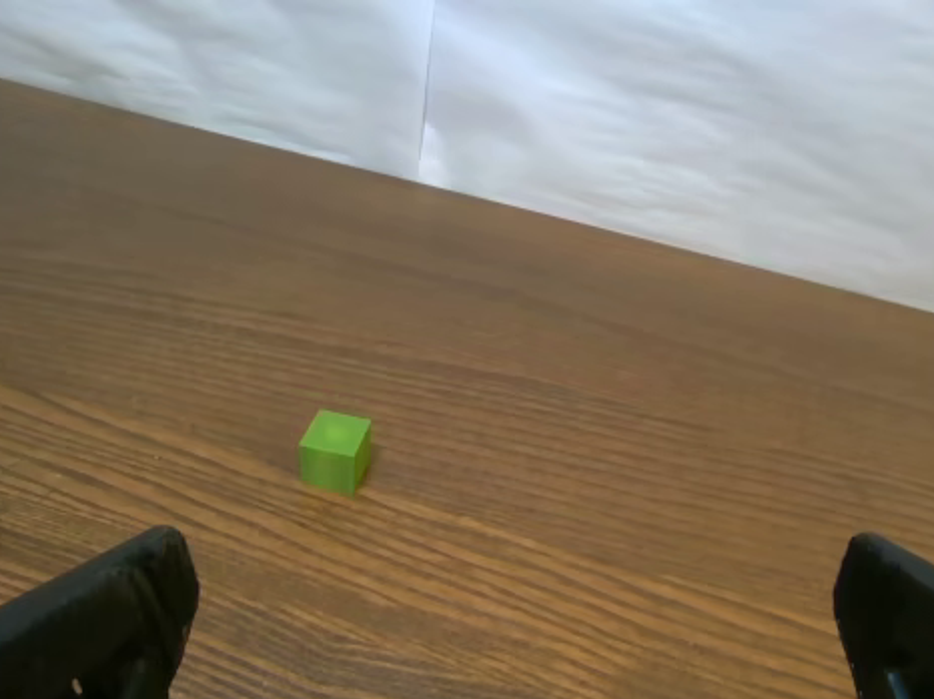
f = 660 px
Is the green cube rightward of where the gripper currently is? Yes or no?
No
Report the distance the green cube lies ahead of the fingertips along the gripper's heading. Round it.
Along the gripper's pointing direction, the green cube lies ahead of the fingertips by 19 centimetres.
